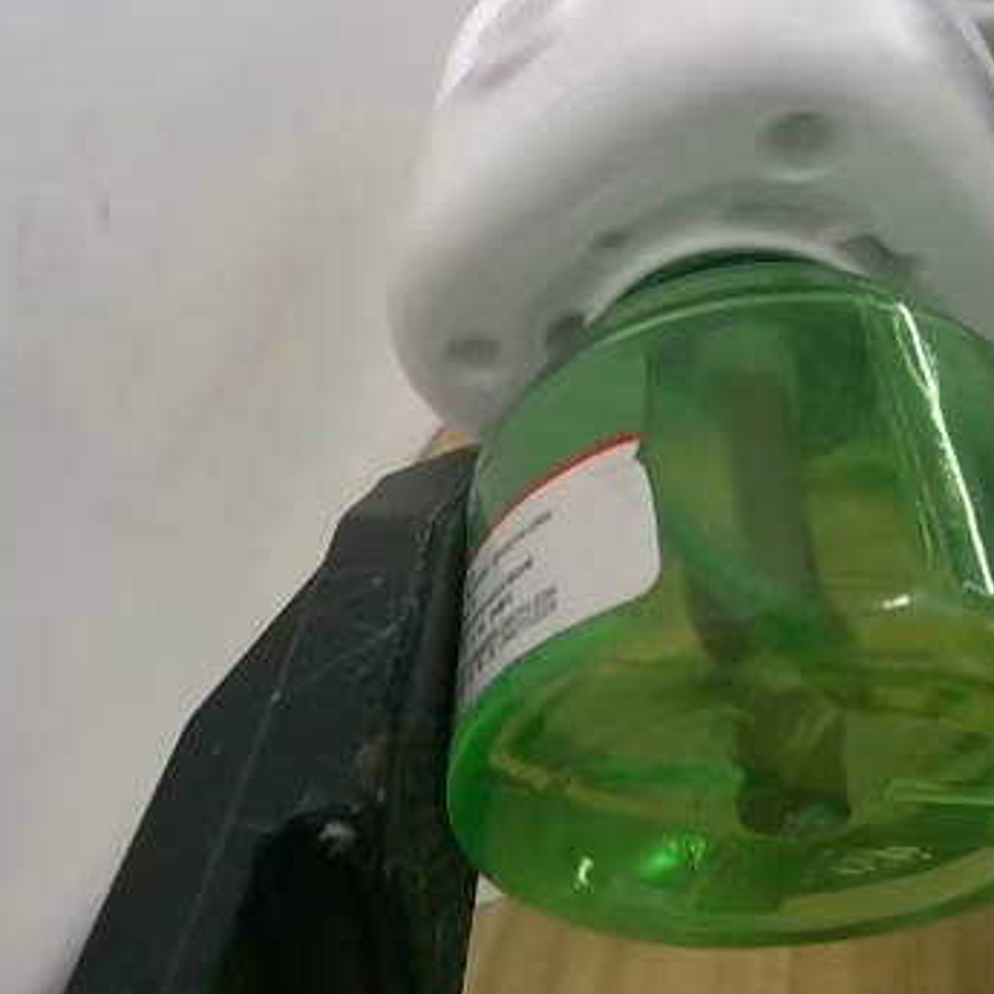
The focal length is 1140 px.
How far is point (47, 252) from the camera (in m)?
0.30
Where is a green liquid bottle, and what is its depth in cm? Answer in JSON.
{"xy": [808, 672], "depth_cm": 6.0}
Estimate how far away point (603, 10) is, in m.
0.09
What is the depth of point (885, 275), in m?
0.09
